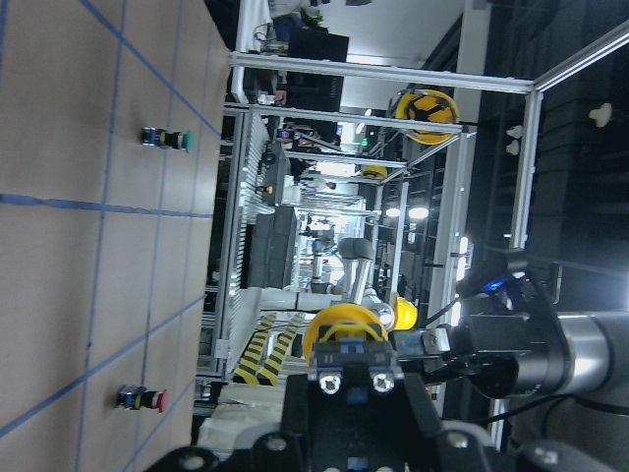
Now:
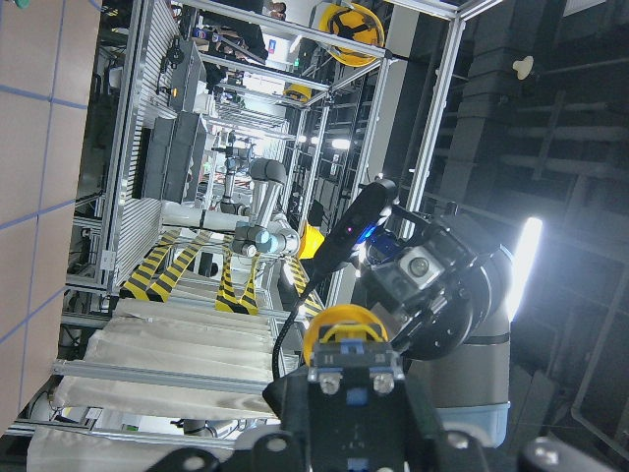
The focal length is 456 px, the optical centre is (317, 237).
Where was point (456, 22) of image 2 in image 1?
[533, 94]
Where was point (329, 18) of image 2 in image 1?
[405, 106]
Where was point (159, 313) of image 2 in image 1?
[261, 397]
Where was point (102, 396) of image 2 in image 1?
out of view
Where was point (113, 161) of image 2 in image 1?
[223, 258]
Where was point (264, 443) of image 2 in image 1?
on the gripper
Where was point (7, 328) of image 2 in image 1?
[162, 418]
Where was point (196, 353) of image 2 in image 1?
hidden
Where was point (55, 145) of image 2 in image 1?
[192, 251]
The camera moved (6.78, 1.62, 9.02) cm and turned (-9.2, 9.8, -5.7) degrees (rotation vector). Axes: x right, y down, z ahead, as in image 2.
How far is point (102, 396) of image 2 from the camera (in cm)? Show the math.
Same point in image 1: out of view, so can't triangulate
Depth by eye: about 224.4 cm
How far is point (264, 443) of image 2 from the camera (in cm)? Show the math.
Same point in image 1: it moves with the camera, so can't triangulate
Depth by eye: about 11.2 cm
